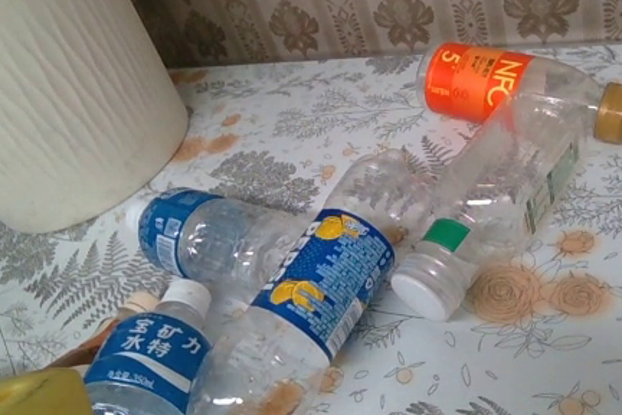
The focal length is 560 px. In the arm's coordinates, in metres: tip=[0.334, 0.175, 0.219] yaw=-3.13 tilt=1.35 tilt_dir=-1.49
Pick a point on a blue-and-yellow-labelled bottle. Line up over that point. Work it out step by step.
Blue-and-yellow-labelled bottle: at (320, 293)
Going straight down, the gripper lands: below the image
Offset right in the image ≈ -0.068 m
Offset up in the image ≈ 0.152 m
Image right, in the arm's axes = (cos(yaw), sin(yaw)) = (cos(-3.13), sin(-3.13)) = (-1.000, -0.012)
Image up, in the arm's axes = (-sin(yaw), cos(yaw)) = (0.012, -1.000)
Move = offset right * image right + offset up * image up = -0.068 * (-1.000, -0.012) + 0.152 * (0.012, -1.000) = (0.070, -0.151) m
New position = tip + move = (0.334, 0.175) + (0.070, -0.151) = (0.404, 0.024) m
Length of the move = sqrt(0.070^2 + (-0.151)^2) = 0.166 m
Lined up to begin with (within 0.02 m)? 0.166 >= 0.02, so no
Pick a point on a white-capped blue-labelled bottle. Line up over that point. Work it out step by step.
White-capped blue-labelled bottle: at (149, 358)
Going straight down, the gripper lands: below the image
Offset right in the image ≈ -0.168 m
Offset up in the image ≈ 0.129 m
Image right, in the arm's axes = (cos(yaw), sin(yaw)) = (cos(-3.13), sin(-3.13)) = (-1.000, -0.012)
Image up, in the arm's axes = (-sin(yaw), cos(yaw)) = (0.012, -1.000)
Move = offset right * image right + offset up * image up = -0.168 * (-1.000, -0.012) + 0.129 * (0.012, -1.000) = (0.170, -0.127) m
New position = tip + move = (0.334, 0.175) + (0.170, -0.127) = (0.504, 0.048) m
Length of the move = sqrt(0.170^2 + (-0.127)^2) = 0.212 m
Lined up to begin with (within 0.02 m)? 0.212 >= 0.02, so no
